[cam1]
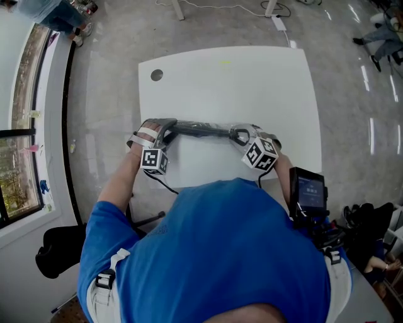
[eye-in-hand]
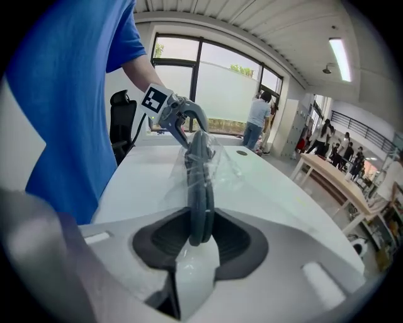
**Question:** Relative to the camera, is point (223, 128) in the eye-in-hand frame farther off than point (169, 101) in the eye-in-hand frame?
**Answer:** Yes.

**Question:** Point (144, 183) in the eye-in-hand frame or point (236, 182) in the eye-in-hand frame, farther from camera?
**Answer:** Point (236, 182) in the eye-in-hand frame.

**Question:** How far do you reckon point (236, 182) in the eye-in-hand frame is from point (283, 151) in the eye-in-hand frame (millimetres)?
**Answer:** Around 3207 millimeters.

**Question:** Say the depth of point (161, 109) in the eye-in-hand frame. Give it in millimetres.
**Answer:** Around 206 millimeters.

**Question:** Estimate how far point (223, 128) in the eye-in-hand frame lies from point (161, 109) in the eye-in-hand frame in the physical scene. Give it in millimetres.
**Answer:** Around 2444 millimeters.

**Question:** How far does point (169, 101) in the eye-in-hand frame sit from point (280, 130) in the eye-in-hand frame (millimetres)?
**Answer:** Around 3306 millimeters.

